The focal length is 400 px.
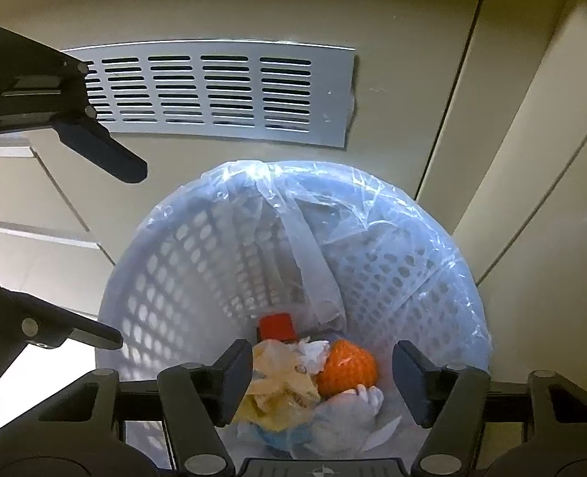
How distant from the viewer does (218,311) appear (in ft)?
1.120

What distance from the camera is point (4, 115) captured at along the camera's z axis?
0.128 meters

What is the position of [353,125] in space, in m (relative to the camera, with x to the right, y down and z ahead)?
(0.038, -0.072, 0.247)

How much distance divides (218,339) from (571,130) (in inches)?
12.26

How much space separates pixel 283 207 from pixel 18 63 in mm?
197

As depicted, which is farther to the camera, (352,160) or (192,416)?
(352,160)

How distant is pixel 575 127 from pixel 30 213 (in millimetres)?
533

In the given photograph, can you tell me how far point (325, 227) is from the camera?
0.297 meters

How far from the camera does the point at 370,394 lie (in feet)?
1.086

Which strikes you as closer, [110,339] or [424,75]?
[110,339]

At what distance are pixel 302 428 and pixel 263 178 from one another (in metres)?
0.209

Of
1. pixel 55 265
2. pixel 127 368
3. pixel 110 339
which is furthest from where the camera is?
pixel 55 265

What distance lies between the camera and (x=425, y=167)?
264 millimetres

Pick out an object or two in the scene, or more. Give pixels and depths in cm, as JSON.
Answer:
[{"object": "loose liner", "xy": [307, 251], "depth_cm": 31.1}]

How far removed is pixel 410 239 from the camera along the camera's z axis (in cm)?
26.3

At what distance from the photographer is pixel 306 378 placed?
33.8cm

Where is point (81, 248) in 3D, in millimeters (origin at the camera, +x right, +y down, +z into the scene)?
(-280, 12, 476)

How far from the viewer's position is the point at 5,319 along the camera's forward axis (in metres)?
0.110
